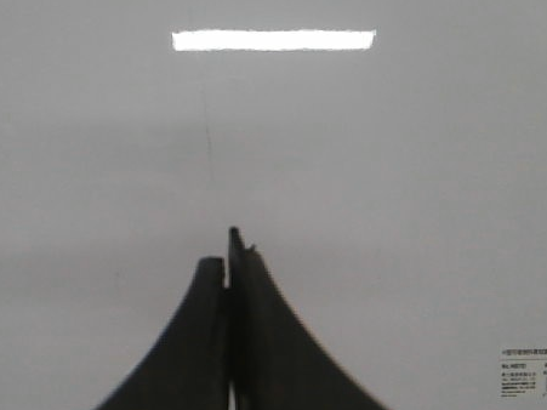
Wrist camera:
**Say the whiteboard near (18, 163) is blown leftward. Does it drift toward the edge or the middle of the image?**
The edge.

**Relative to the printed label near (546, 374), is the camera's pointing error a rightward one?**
No.

